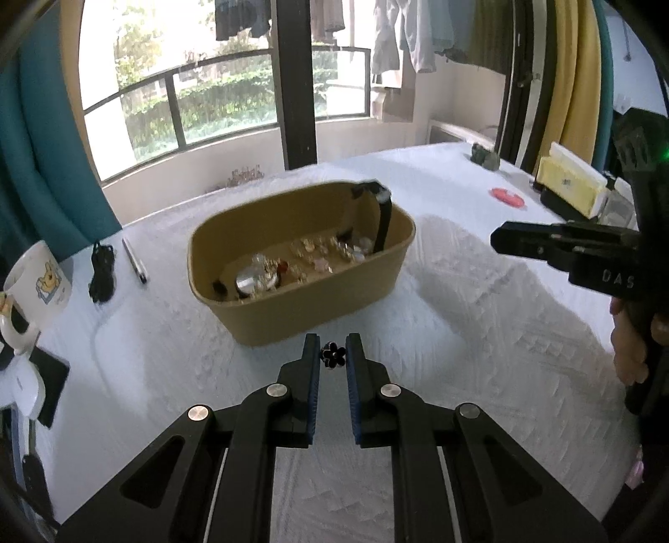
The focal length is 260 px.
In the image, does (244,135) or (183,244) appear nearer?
(183,244)

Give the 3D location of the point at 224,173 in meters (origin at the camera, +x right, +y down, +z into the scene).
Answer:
(-0.733, -0.690, 1.571)

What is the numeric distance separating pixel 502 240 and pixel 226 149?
1.752 m

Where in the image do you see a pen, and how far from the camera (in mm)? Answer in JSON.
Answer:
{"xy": [135, 261], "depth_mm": 240}

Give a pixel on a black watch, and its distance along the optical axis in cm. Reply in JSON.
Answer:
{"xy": [383, 217], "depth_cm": 18.4}

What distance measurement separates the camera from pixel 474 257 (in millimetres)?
231

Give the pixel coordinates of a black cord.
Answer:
(101, 272)

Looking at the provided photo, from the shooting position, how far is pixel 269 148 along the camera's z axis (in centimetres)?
159.9

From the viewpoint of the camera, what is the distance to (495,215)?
28.4cm

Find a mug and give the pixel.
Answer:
[38, 284]

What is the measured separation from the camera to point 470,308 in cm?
18.9

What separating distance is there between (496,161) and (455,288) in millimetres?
353

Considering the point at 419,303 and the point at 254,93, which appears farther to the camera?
the point at 254,93

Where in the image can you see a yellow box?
(569, 188)

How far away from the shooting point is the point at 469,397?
137mm

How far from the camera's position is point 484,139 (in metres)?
1.459

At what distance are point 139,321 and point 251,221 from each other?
143mm

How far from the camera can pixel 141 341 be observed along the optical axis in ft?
0.563

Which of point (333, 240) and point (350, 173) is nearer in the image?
point (333, 240)

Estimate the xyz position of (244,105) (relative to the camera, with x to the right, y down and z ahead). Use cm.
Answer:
(-60.0, -116.3, 143.7)

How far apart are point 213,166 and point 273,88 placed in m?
0.697

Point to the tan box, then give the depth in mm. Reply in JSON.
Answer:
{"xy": [293, 309], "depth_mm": 156}

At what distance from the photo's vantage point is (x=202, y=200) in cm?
34.3
